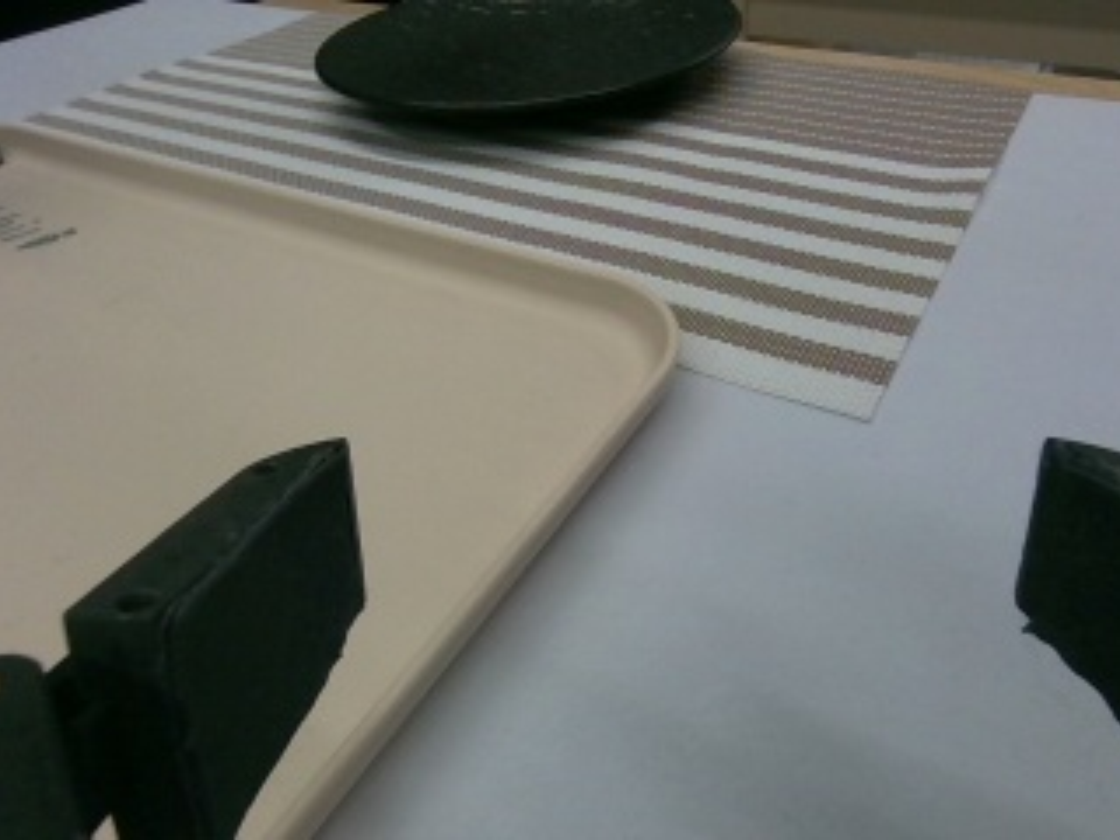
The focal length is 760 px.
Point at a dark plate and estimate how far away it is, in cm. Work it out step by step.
Location: (439, 57)
Opposite edges: (316, 57), (712, 57)
Span in pixels = 712 − 316 = 396 px
Real span ≈ 18.9 cm
Depth = focal length × real span ÷ span in pixels = 760 × 18.9 ÷ 396 = 36.3 cm
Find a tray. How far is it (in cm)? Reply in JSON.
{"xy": [155, 320], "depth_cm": 23.6}
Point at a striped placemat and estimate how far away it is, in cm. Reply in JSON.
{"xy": [778, 197], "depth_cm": 27.6}
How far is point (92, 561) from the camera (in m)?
0.166
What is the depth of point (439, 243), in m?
0.246
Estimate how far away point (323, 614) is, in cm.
8.1
